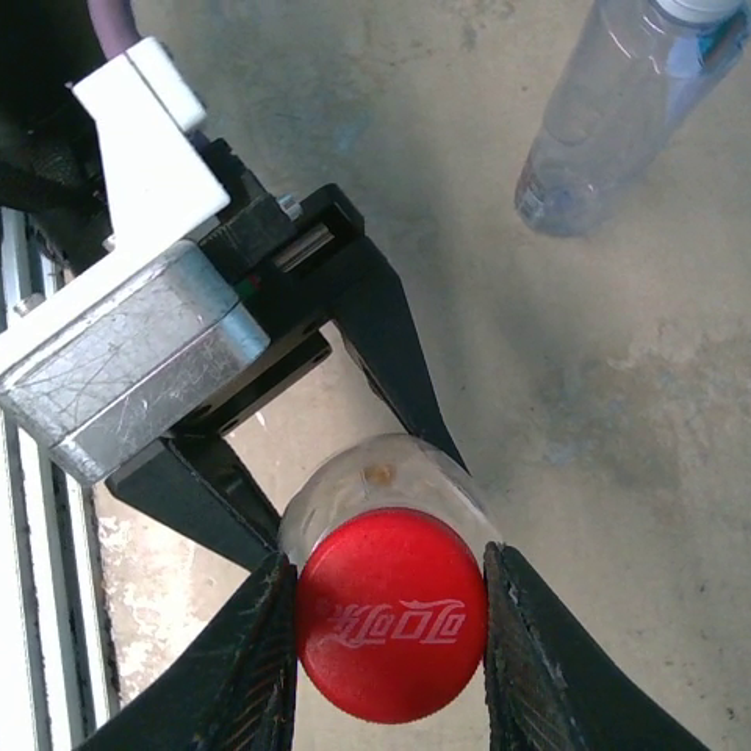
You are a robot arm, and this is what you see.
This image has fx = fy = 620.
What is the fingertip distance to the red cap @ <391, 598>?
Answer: about 5 millimetres
